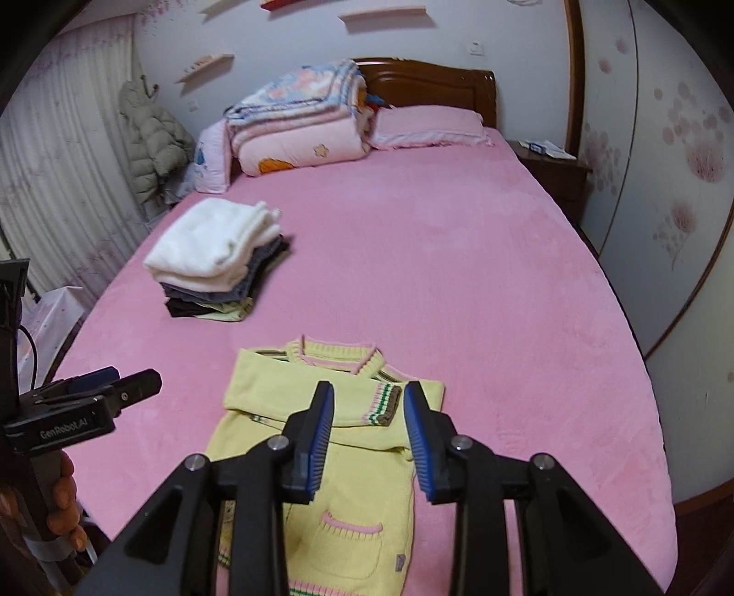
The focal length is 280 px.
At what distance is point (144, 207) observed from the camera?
5.233ft

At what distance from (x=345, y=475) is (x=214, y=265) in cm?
43.4

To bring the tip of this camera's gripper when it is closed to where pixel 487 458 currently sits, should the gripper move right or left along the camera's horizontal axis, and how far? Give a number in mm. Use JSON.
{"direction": "right", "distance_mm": 34}

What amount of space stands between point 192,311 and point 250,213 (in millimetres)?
274

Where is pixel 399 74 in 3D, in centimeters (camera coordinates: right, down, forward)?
(18.0, -139.1, 117.2)

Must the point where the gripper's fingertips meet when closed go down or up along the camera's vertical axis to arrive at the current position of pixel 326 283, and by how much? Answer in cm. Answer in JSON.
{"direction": "up", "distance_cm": 10.5}

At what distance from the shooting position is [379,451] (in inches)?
13.49

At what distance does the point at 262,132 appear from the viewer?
3.438ft

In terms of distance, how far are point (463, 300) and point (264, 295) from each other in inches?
16.67

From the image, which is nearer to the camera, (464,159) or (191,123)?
(464,159)

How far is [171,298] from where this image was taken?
0.590 m

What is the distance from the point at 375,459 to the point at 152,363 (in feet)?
1.781

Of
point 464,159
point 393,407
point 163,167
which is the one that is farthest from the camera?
point 163,167

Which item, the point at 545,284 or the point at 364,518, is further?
the point at 545,284

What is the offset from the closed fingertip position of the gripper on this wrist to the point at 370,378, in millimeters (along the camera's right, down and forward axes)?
(2, 59, 293)

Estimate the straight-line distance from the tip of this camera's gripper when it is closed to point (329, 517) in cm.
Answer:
26.4

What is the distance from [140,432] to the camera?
1.242 ft

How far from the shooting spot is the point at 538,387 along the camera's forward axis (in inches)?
14.26

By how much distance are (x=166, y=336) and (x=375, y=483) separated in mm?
587

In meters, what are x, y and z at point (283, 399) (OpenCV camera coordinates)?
(-0.133, 0.132, 0.413)

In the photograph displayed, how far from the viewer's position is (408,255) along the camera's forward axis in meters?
0.620

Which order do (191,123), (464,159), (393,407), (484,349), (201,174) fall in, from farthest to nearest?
1. (191,123)
2. (201,174)
3. (464,159)
4. (484,349)
5. (393,407)

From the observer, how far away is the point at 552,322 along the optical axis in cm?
43.6

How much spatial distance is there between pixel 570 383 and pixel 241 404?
0.526 meters

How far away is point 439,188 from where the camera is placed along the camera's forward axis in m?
0.844

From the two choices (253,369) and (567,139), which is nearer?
(253,369)

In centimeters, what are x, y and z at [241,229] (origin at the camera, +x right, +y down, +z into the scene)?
(-27.9, -18.9, 55.5)
